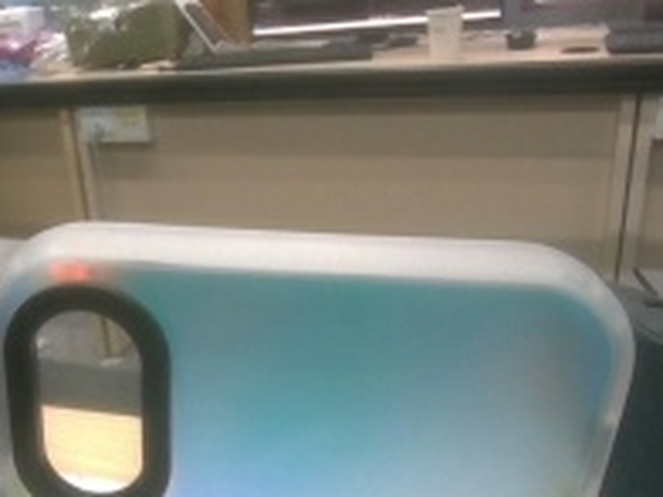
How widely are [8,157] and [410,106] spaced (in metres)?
0.972

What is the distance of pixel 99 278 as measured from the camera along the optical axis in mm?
74

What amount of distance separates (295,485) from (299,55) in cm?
161.6

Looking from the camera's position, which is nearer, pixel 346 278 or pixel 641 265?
pixel 346 278

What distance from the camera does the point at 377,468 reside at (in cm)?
8.4

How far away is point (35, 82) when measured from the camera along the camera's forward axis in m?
1.561

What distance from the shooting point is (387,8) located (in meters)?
1.826

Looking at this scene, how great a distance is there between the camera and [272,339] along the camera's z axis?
78mm

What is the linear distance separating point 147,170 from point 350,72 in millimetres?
536

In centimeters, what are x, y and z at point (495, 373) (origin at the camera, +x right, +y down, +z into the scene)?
(1.7, 1.3, 8.2)

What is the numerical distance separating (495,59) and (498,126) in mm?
139

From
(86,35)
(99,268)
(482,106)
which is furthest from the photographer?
(86,35)

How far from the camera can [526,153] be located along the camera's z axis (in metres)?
1.561

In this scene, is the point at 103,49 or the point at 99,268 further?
the point at 103,49

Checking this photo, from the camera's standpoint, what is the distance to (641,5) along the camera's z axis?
1755 millimetres

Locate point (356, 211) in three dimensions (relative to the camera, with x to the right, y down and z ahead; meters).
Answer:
(0.049, -0.082, 1.668)

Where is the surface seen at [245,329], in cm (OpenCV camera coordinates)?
(-0.9, 0.9, 7.7)

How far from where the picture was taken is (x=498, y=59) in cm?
147.6

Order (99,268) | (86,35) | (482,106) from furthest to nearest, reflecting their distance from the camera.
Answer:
(86,35) > (482,106) > (99,268)

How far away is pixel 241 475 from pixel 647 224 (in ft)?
5.268

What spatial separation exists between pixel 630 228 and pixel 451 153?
37.9 centimetres

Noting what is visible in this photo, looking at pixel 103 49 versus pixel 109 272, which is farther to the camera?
pixel 103 49

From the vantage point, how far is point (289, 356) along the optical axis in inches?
3.09
